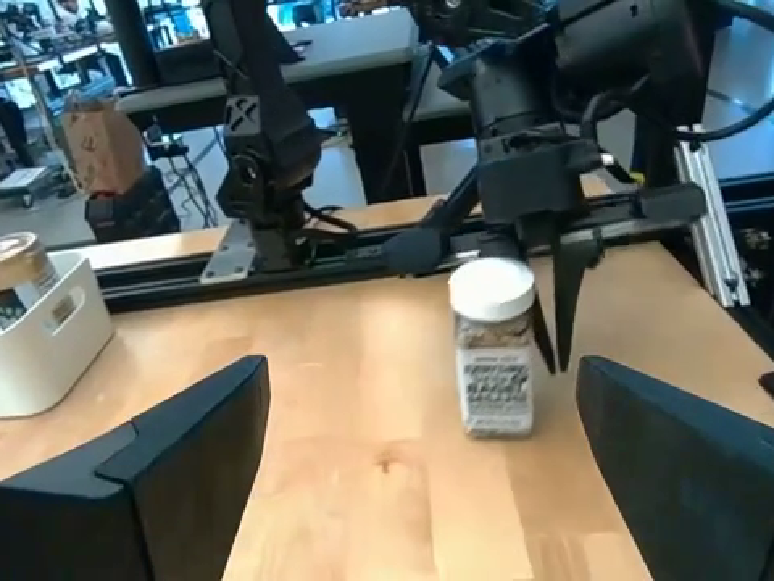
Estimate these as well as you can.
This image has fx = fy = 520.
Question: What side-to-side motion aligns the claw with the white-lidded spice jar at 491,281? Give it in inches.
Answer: 2.1 inches right

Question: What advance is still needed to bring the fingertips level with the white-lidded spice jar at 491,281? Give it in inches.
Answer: 7.1 inches

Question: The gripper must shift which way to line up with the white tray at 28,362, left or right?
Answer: Left

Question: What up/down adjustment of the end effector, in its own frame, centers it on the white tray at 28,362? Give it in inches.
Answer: 5.1 inches down

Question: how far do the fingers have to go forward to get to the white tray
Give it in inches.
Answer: 10.2 inches

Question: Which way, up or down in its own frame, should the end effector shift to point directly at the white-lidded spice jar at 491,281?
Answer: Down

